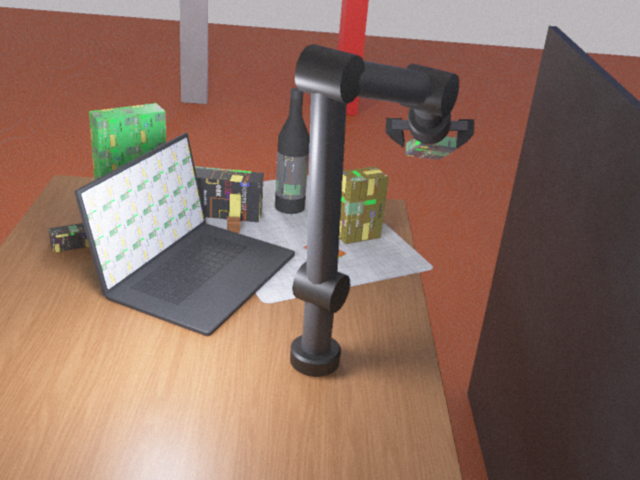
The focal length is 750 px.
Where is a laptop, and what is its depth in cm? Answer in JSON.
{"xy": [170, 243], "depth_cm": 162.4}
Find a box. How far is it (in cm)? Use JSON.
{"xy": [231, 193], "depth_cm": 175.1}
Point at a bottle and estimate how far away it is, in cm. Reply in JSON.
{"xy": [292, 159], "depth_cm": 176.4}
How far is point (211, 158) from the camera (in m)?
3.665
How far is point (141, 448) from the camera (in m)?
1.136
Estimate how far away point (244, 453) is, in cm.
114.3
